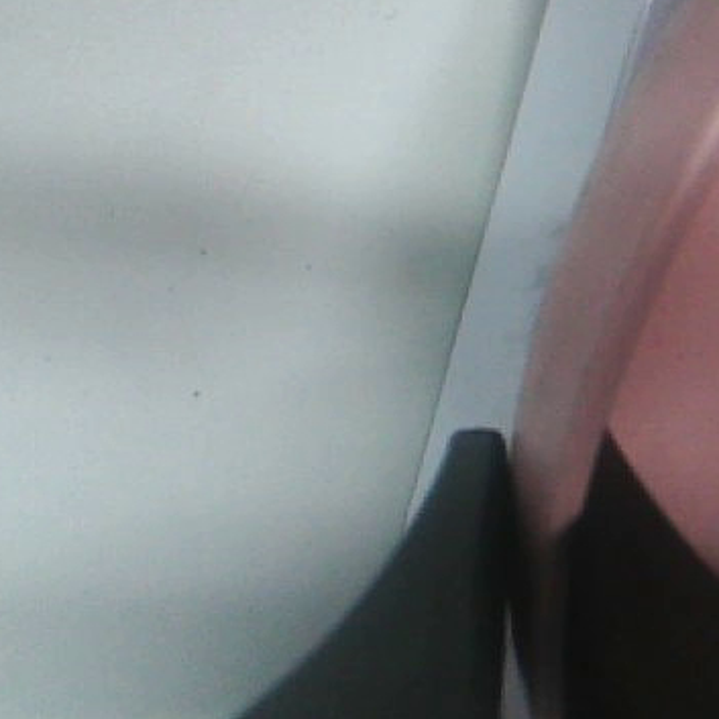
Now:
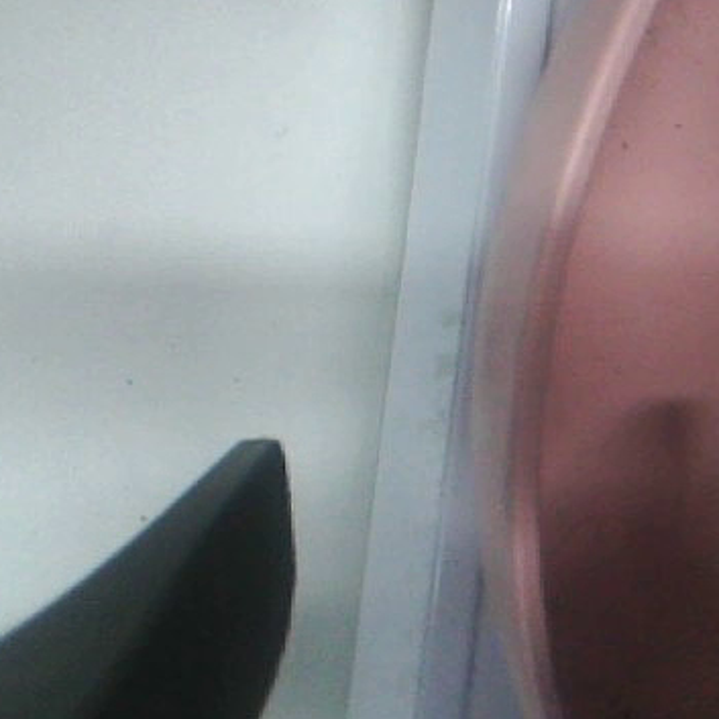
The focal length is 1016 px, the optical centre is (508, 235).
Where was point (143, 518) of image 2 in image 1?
[199, 401]
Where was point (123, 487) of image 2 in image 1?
[183, 367]
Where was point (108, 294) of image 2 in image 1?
[194, 167]
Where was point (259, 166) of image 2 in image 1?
[362, 56]
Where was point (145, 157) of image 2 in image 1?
[249, 30]
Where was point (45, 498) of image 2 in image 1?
[105, 367]
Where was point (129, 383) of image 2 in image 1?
[203, 263]
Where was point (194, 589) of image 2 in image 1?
on the gripper
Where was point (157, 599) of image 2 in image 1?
on the gripper
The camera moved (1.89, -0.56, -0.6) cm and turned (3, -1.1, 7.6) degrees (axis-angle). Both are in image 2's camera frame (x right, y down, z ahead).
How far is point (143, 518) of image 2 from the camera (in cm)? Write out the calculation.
Same point in image 1: (199, 401)
Lens distortion: small
With the camera's turn undone = (199, 401) rotated by (-3, 1.1, -7.6) degrees = (245, 493)
Shift in x = 245 - 143 = 102 px
Pixels from centre = 245 - 508 = -263 px
Depth = (focal length · move right - pixels from centre · move ahead) / shift = (1016 · 1.89 - (-263) · (-0.6)) / 102 = (1920.24 - 157.8) / 102 = 1762.44 / 102 = 17.3 cm
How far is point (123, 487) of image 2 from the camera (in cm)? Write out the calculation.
Same point in image 1: (183, 367)
Lens distortion: small
With the camera's turn undone = (183, 367) rotated by (-3, 1.1, -7.6) degrees = (225, 461)
Shift in x = 225 - 123 = 102 px
Pixels from centre = 225 - 508 = -283 px
Depth = (focal length · move right - pixels from centre · move ahead) / shift = (1016 · 1.89 - (-283) · (-0.6)) / 102 = (1920.24 - 169.8) / 102 = 1750.44 / 102 = 17.2 cm
